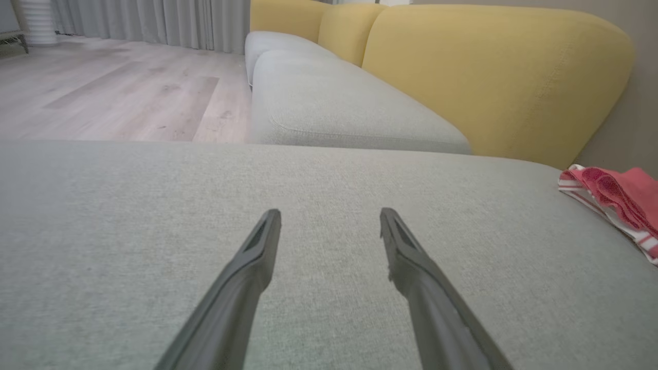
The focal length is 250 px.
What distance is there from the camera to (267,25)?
236.0 cm

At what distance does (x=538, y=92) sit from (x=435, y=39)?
462 mm

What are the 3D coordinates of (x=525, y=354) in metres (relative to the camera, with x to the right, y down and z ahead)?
(0.124, 0.101, 0.152)

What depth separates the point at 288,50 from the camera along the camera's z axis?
4.247ft

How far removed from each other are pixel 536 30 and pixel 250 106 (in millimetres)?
1408

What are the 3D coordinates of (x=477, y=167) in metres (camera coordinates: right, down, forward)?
(0.234, -0.045, 0.392)

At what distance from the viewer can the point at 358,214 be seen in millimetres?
230

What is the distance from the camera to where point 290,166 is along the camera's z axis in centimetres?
29.1

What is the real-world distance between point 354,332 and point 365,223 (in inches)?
3.79

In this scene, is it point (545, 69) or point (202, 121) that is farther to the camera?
point (202, 121)

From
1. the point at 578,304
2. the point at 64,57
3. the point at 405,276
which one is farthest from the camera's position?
the point at 64,57

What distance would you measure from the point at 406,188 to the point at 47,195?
0.332 metres

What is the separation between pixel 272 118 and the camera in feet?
1.821

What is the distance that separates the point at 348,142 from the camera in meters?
0.545

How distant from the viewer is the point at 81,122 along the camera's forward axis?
1050mm

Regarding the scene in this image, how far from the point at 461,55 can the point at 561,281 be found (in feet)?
2.612

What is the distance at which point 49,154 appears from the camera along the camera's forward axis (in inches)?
9.77

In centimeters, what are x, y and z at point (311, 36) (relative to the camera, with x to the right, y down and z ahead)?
(-17.0, -155.3, 240.2)

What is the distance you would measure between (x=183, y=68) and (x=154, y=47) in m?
0.999

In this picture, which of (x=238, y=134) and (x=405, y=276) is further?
(x=238, y=134)

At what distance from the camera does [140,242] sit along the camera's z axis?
17.0cm

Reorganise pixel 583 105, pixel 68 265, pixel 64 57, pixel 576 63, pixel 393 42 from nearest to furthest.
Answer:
pixel 68 265
pixel 576 63
pixel 583 105
pixel 393 42
pixel 64 57

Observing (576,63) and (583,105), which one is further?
(583,105)
